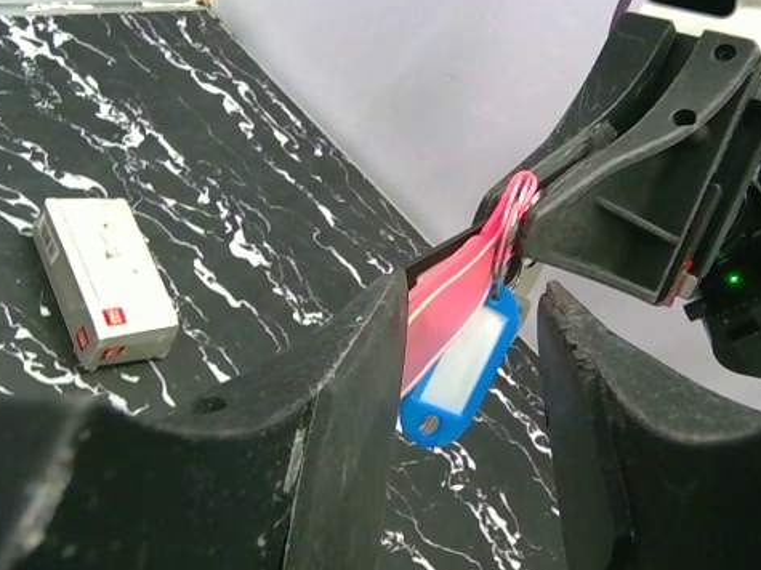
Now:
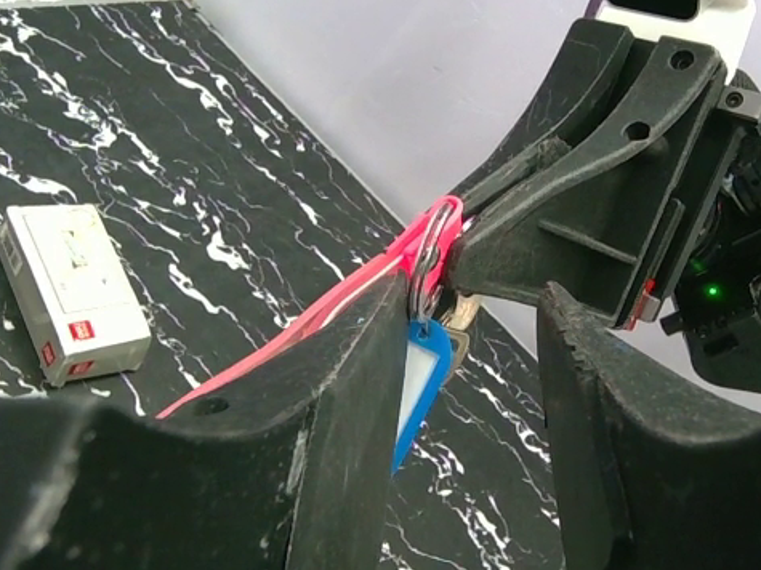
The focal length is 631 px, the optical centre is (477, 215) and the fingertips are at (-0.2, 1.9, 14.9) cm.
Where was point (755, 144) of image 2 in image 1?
out of view
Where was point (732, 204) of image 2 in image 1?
[757, 194]
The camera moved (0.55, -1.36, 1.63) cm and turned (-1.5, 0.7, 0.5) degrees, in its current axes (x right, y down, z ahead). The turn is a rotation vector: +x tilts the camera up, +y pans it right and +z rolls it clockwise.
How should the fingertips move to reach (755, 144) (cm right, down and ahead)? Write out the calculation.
Match in image 1: out of view, so can't triangulate
Estimated depth ≈ 26.3 cm
Right of the camera = (x - centre x) × depth / focal length = (755 - 477) × 26.3 / 631 = 11.6 cm
Down from the camera = (y - centre y) × depth / focal length = (144 - 215) × 26.3 / 631 = -3.0 cm
Offset = (right, down, depth) - fingertips = (11.6, -3.0, 26.3) - (-0.2, 1.9, 14.9) = (11.8, -4.9, 11.4) cm
Would the fingertips close on that exact spot? no
